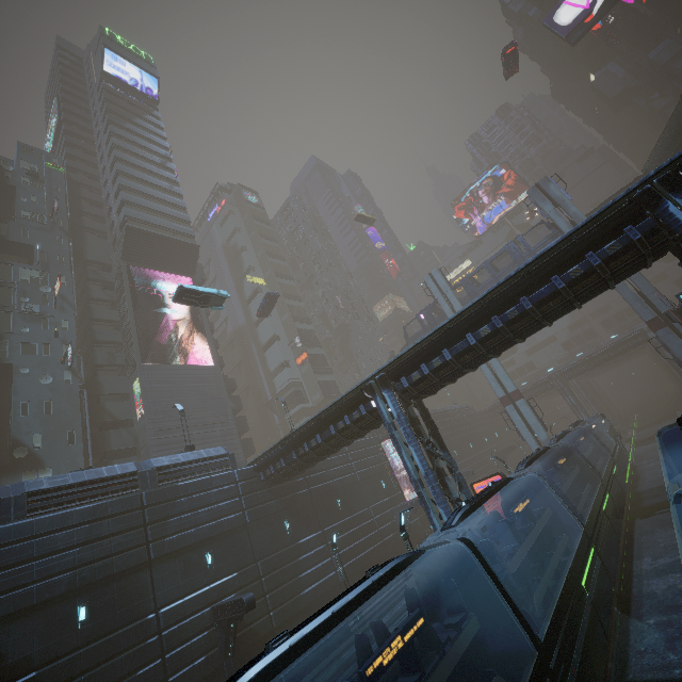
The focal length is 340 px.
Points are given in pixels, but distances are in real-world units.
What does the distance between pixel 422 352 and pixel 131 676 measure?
20066mm

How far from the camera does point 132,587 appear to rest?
57.0 ft

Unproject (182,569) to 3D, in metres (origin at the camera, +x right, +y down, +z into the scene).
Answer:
(-8.90, 12.86, 19.19)

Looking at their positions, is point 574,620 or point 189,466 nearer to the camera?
point 574,620

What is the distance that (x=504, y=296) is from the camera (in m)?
14.4

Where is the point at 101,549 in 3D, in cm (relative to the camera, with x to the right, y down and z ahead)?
(-1210, 1054, 1725)

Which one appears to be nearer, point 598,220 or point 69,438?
point 598,220

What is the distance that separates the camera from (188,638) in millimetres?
17562

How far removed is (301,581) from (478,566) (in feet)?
61.2

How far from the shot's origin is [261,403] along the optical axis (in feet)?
221

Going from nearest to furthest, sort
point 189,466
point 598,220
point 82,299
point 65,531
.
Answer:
point 598,220 → point 65,531 → point 189,466 → point 82,299

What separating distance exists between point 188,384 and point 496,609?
36.5m

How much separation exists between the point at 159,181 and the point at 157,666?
55065 millimetres

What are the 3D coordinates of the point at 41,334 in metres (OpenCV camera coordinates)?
(-28.70, -0.66, 32.62)

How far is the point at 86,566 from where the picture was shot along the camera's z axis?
1659 centimetres

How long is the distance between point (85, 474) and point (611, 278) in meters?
27.2

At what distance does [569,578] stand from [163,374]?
37.4 metres

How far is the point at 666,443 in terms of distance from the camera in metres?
12.0

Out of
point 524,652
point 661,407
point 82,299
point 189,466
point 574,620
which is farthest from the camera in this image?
point 661,407

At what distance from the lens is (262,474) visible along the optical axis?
24625mm

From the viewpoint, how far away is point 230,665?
57.9ft

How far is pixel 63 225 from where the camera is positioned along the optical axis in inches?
1610

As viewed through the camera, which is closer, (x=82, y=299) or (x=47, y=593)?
(x=47, y=593)
